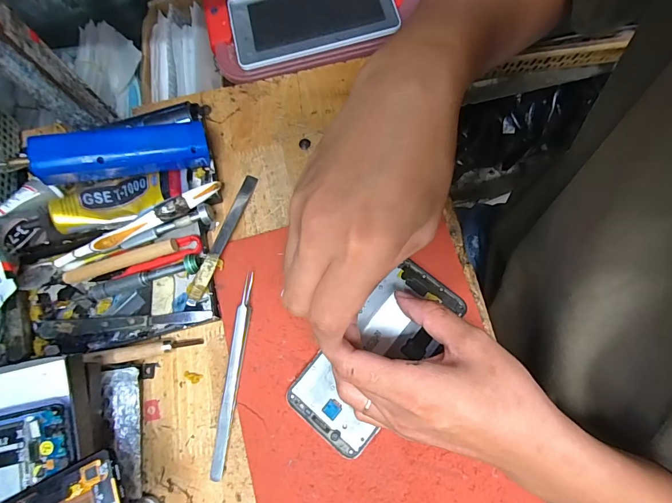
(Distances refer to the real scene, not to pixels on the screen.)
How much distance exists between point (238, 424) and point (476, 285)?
223 millimetres

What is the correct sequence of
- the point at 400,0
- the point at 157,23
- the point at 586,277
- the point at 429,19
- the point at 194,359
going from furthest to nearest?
1. the point at 157,23
2. the point at 400,0
3. the point at 194,359
4. the point at 586,277
5. the point at 429,19

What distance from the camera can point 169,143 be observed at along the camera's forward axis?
316 millimetres

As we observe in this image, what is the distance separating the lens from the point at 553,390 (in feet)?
1.04

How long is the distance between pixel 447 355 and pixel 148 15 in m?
0.57

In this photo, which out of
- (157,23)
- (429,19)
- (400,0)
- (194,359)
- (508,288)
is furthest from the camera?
(157,23)

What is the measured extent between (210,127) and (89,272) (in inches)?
6.74

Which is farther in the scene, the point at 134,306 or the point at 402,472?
the point at 134,306

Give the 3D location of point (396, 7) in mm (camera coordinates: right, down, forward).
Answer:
(68, -274, 417)

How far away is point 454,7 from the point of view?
207 mm

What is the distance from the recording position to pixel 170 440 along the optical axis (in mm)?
293

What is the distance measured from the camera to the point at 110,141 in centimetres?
30.1

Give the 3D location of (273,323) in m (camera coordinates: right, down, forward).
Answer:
(-0.052, 0.060, 0.309)

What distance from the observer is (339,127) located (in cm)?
19.6

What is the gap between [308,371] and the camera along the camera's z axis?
0.29 metres

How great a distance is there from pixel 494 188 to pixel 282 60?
69.4 centimetres

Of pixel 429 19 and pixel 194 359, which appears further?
pixel 194 359

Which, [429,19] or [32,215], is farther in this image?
[32,215]

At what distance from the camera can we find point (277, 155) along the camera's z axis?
35.3cm

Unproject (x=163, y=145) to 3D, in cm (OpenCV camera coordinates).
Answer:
(-14.5, -9.0, 31.5)

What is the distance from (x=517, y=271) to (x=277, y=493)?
0.933 ft

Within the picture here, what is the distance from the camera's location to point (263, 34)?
1.362 ft

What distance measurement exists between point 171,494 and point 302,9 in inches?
19.19
